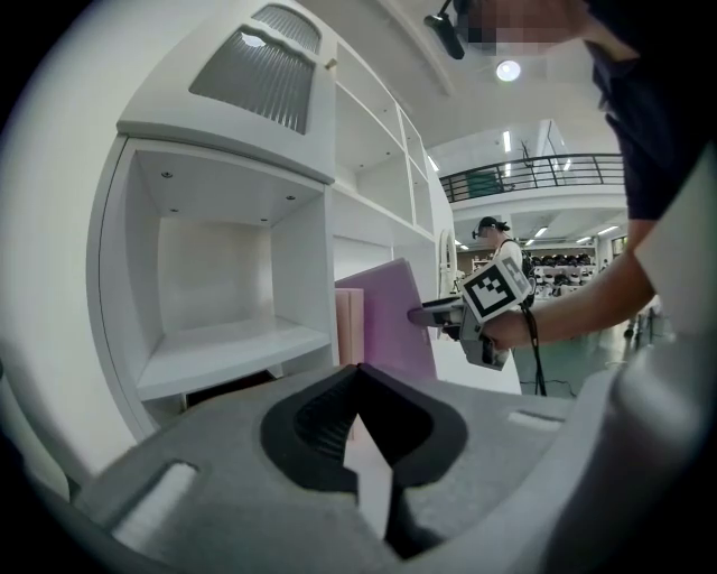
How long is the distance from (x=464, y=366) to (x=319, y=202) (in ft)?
2.261

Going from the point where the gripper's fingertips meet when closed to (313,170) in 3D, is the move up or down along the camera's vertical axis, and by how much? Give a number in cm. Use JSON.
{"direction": "up", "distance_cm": 21.9}

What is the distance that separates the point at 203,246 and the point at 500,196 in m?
4.954

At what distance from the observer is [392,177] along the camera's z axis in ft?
1.940

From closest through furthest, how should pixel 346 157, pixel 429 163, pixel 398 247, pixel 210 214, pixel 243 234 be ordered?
pixel 210 214 → pixel 243 234 → pixel 346 157 → pixel 398 247 → pixel 429 163

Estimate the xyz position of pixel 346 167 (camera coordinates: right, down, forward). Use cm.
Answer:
(-4.6, -49.4, 64.2)

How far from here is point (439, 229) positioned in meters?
1.726

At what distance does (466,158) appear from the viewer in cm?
348.2

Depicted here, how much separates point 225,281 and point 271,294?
121 millimetres

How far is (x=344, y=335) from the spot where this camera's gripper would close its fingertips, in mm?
179

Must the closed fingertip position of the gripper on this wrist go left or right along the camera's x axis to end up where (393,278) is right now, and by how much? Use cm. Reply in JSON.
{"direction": "right", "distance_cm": 6.3}

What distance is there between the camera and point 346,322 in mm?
281

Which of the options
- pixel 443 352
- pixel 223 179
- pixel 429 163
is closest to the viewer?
pixel 223 179

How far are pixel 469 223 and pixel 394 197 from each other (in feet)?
14.552

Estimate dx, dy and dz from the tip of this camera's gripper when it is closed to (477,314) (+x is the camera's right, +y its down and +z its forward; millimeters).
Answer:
(152, -11, 87)

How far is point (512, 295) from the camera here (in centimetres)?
16.4

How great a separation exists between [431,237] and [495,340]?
2.105ft

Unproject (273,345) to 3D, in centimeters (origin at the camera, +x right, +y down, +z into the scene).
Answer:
(-11.5, 8.7, 21.2)

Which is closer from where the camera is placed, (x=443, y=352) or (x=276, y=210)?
(x=276, y=210)

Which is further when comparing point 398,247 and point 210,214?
point 398,247

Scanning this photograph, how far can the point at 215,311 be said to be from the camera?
1.042 ft

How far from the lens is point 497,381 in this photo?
1.289ft

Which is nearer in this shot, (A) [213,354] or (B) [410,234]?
(A) [213,354]

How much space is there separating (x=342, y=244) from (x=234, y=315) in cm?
45.7

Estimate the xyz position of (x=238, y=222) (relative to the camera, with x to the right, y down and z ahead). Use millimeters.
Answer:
(-270, -137, 325)

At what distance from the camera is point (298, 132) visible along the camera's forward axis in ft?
0.633

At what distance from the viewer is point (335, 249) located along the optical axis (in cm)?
64.0
